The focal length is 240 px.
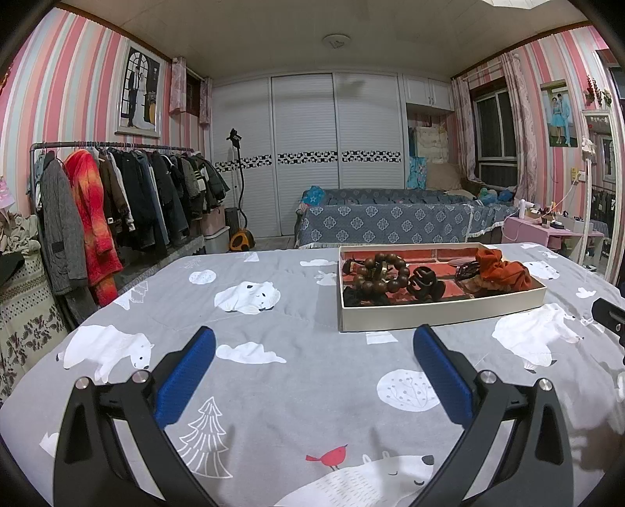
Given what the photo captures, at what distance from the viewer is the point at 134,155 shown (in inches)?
48.59

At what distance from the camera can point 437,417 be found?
0.469 ft

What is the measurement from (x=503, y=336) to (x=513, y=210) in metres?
2.016

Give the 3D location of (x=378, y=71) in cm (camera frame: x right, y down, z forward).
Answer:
(100.3, -283.1, 278.4)

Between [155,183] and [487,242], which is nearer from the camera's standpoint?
[155,183]

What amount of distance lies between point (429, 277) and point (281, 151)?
3.421 meters

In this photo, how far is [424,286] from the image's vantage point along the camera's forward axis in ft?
1.015

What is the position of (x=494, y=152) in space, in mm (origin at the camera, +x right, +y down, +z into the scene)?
(2546, -1454, 2415)

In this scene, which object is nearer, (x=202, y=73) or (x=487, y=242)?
(x=487, y=242)

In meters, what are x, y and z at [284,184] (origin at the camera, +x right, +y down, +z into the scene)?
(-0.412, -1.057, 3.438)

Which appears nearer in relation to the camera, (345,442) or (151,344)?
(345,442)

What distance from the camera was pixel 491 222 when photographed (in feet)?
5.023

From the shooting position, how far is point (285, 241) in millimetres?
3387

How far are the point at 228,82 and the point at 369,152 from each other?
2471 mm

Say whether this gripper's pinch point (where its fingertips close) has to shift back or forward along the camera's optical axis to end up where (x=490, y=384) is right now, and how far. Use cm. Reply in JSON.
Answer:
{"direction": "back", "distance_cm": 8.0}

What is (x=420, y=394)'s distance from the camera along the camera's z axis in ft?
0.564

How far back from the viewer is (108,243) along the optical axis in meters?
0.848

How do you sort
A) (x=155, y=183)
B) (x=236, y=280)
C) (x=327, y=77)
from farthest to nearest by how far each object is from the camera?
(x=327, y=77) → (x=155, y=183) → (x=236, y=280)

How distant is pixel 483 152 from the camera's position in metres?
2.701

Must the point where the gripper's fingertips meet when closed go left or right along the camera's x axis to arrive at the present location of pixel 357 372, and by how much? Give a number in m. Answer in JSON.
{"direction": "right", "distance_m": 0.044}

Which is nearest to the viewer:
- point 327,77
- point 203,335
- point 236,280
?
point 203,335

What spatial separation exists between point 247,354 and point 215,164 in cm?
372.8

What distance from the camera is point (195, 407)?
16.7 cm

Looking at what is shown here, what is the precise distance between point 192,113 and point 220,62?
0.846 meters

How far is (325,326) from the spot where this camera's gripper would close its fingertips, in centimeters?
17.3

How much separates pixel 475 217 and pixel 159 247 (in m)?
2.378

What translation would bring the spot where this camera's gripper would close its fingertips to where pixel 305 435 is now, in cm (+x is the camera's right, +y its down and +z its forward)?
(-0.5, 10.3, 1.6)
